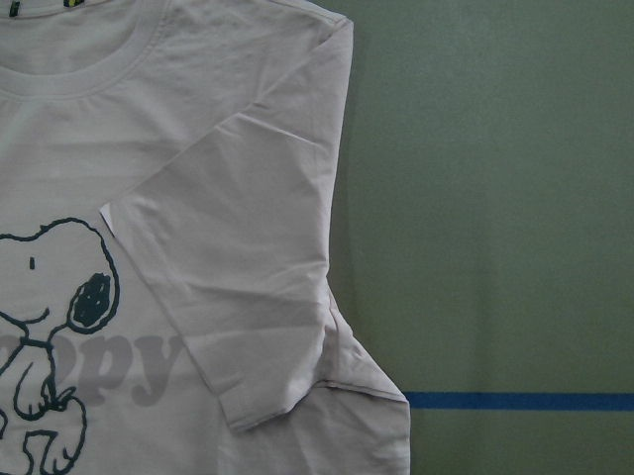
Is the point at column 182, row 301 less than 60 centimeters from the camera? Yes
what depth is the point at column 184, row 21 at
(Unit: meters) 0.326 meters, roughly.
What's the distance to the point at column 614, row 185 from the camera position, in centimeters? Maybe 27.8 centimeters.
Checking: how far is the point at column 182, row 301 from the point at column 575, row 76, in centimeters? ~28.9 centimeters
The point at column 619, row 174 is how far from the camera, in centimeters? Around 27.9 centimeters.
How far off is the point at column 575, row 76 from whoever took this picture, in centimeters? Roughly 28.9 centimeters.
